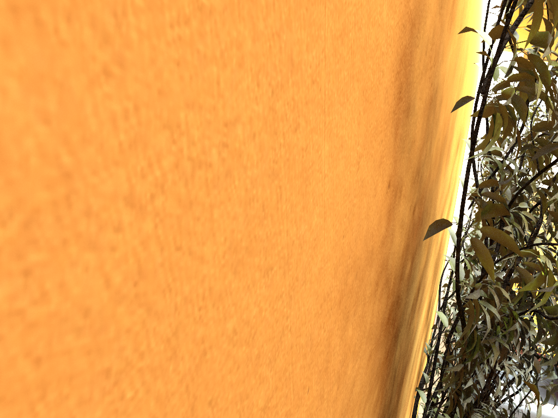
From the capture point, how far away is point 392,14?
0.59 m

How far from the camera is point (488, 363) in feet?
3.80

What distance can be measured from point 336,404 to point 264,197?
45cm

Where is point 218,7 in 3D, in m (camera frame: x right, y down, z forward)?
(-0.03, -0.10, 0.24)

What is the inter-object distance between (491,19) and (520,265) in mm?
6402

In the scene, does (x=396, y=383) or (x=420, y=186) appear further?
(x=396, y=383)

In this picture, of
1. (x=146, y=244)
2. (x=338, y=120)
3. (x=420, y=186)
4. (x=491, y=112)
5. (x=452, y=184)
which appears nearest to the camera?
(x=146, y=244)

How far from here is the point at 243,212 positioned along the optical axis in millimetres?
299

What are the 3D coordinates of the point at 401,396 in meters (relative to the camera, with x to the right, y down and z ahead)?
(0.43, 0.65, 1.68)

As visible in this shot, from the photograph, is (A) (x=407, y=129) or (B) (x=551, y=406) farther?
(B) (x=551, y=406)

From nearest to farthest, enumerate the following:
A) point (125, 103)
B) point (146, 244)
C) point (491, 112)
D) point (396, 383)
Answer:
1. point (125, 103)
2. point (146, 244)
3. point (491, 112)
4. point (396, 383)

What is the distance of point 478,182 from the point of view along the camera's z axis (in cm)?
120

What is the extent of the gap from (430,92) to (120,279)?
976 mm

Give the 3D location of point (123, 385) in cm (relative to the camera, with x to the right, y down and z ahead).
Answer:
(-7, 8, 22)

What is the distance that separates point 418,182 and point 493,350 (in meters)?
0.41

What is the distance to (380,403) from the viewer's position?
3.71 ft

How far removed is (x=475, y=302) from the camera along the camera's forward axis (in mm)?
937

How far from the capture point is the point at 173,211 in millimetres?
230

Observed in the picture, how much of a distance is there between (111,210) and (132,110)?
0.13 feet

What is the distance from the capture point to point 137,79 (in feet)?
0.63

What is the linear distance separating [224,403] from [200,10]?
24 cm

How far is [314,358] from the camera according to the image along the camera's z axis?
516 mm
